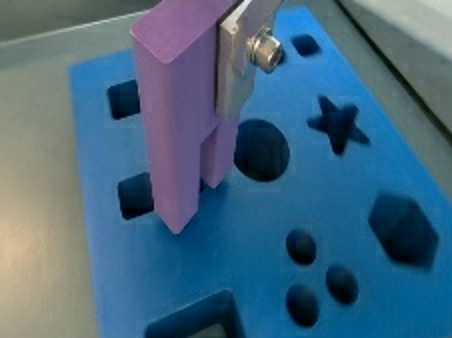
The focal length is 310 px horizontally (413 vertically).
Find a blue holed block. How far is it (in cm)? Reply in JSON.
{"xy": [325, 261], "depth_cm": 18.4}
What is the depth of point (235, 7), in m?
0.12
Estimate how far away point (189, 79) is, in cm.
12.0
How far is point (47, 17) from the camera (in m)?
0.35
